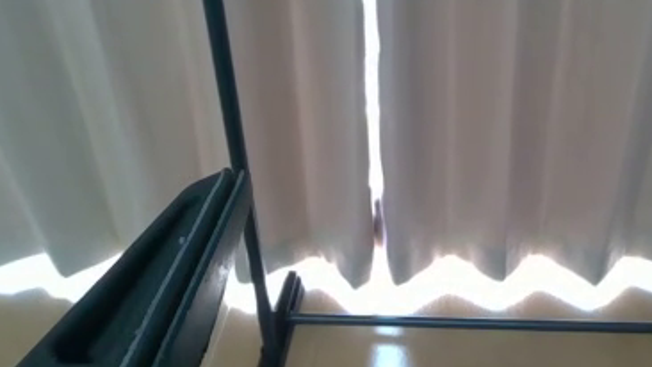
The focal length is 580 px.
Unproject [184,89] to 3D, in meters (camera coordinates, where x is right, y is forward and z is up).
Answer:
(-0.227, 1.022, 0.154)

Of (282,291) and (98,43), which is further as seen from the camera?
(282,291)

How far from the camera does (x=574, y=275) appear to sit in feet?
3.44

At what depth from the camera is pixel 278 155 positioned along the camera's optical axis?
1050mm

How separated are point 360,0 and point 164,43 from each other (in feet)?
1.06

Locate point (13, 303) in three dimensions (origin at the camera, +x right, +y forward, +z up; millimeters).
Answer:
(-591, 1214, -233)

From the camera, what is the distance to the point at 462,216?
104.0cm

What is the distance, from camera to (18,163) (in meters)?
1.10

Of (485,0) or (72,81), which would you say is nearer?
(485,0)

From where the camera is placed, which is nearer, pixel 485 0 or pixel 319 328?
pixel 485 0

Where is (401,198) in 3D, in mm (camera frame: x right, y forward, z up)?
(135, 1017, -26)

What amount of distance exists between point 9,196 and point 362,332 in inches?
27.09

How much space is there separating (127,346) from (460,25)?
0.81 meters

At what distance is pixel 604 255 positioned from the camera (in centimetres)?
100.5

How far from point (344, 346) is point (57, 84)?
2.104 feet

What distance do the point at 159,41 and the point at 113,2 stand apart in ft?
0.27

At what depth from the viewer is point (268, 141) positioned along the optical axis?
1030 millimetres

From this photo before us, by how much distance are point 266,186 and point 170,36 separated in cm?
28.8

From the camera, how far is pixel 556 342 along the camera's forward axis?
957 mm

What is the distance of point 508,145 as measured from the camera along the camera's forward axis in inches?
36.38

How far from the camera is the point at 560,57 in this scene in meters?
0.86
